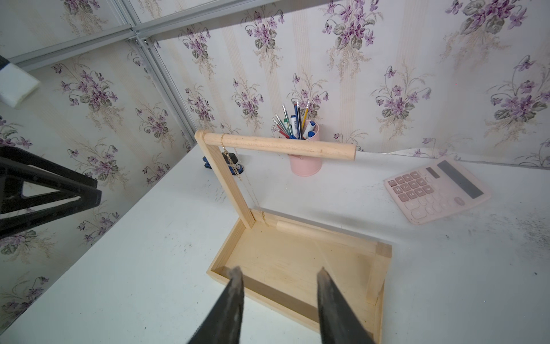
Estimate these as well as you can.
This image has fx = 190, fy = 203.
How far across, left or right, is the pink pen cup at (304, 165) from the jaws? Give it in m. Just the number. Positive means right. 0.070
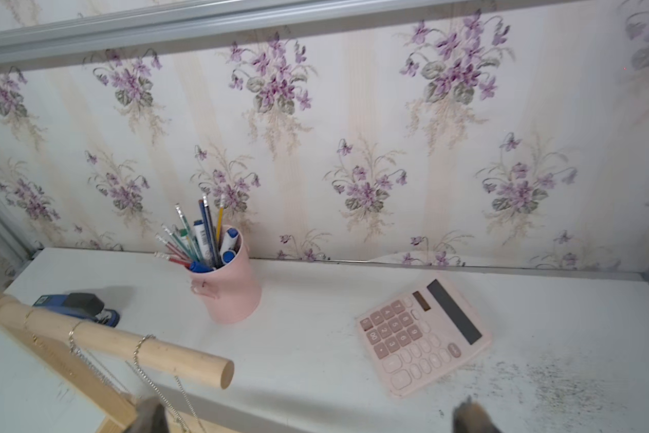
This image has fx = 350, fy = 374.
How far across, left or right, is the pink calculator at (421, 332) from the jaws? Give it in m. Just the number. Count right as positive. 0.156
